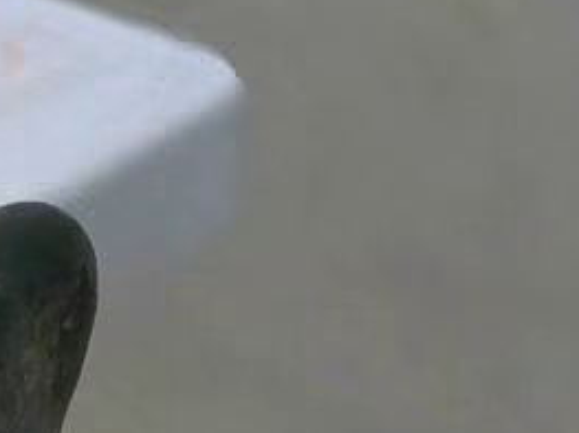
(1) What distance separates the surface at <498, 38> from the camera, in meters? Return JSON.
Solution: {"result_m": 0.502}
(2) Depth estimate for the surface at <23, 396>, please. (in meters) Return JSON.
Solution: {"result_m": 0.081}
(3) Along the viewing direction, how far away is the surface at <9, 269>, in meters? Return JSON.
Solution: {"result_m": 0.084}
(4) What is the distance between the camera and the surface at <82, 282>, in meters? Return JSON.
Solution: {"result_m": 0.098}
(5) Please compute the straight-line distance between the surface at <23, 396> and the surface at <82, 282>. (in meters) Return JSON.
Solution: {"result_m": 0.019}
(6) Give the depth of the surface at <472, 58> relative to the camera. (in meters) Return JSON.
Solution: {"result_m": 0.514}
